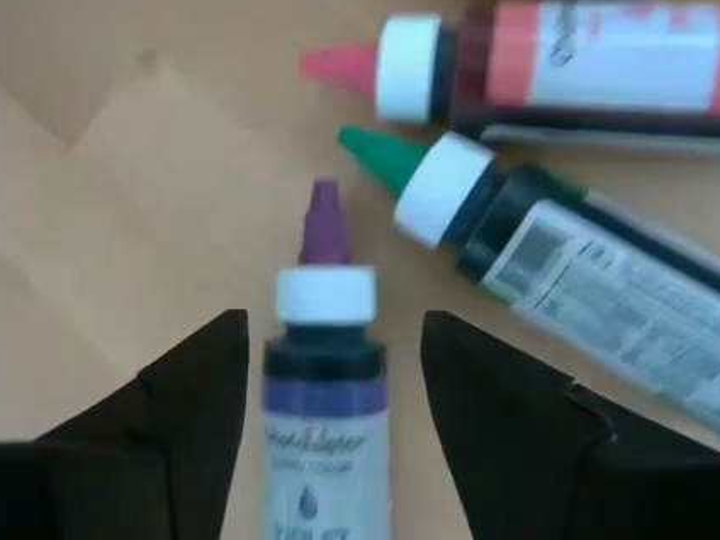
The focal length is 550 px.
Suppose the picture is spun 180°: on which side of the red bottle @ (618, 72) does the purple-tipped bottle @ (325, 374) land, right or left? Right
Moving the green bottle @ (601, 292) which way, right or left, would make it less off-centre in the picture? Left
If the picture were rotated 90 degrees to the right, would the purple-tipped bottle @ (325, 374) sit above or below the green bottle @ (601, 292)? Above
